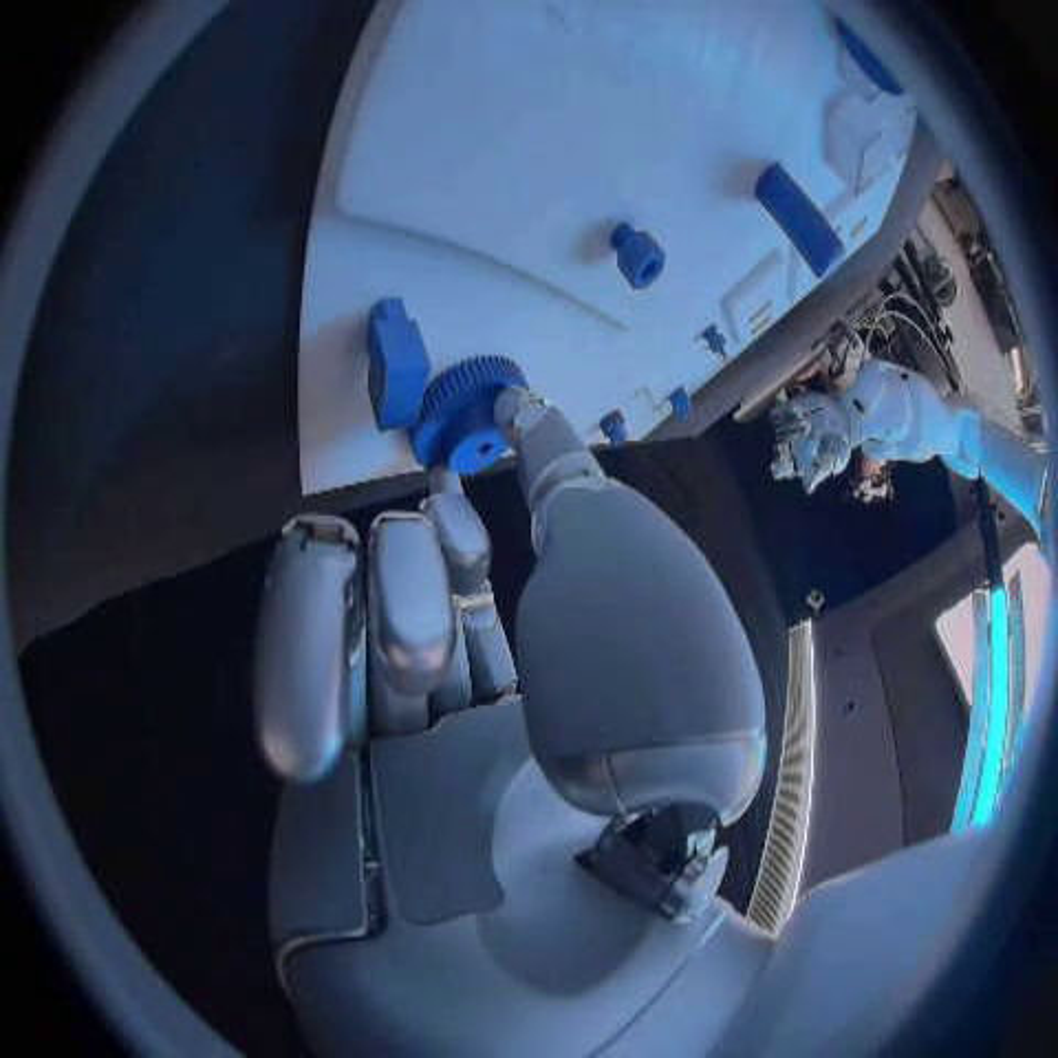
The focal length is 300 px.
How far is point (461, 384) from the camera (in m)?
0.107
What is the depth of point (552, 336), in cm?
12.0
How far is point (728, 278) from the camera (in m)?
0.130
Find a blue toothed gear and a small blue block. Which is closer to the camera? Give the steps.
Blue toothed gear: at (466, 411), depth ≈ 12.1 cm
Small blue block: at (395, 360), depth ≈ 6.4 cm
Compare the depths: 6.4 < 12.1
Closer to the camera: small blue block
